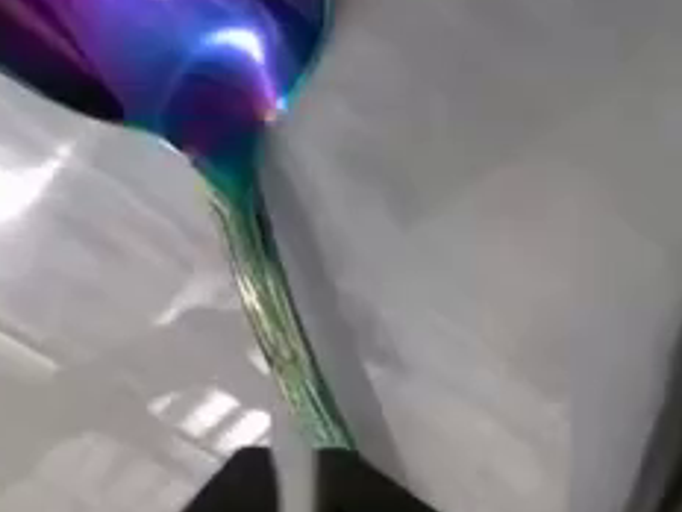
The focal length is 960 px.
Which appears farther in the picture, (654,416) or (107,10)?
(654,416)

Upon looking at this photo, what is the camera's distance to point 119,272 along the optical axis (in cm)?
13.4

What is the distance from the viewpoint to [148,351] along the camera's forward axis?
5.69 inches

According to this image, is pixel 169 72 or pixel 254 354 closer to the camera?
pixel 169 72

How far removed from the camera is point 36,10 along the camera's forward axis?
8.9cm

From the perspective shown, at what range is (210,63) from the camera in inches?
3.68

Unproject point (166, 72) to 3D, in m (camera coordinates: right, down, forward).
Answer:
(-0.017, -0.018, 0.094)

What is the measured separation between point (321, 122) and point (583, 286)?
3.6 cm

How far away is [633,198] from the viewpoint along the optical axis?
0.107 metres

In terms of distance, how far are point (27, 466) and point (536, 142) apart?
120 mm

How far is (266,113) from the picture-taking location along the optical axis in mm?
98

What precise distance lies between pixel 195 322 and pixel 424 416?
36 millimetres

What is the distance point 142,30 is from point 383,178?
34mm

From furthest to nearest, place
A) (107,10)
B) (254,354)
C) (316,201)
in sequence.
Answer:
(254,354) > (316,201) > (107,10)

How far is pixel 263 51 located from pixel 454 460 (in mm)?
75

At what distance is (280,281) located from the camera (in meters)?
0.126

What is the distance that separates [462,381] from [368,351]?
0.013m

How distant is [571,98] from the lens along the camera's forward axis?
101 millimetres

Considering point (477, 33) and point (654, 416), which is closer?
point (477, 33)

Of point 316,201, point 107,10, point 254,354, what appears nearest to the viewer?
point 107,10

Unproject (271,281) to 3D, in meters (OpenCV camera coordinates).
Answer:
(-0.009, 0.003, 0.126)

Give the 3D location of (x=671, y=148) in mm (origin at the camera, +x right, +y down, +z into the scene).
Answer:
(33, -11, 102)

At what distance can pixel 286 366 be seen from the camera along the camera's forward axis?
0.445ft
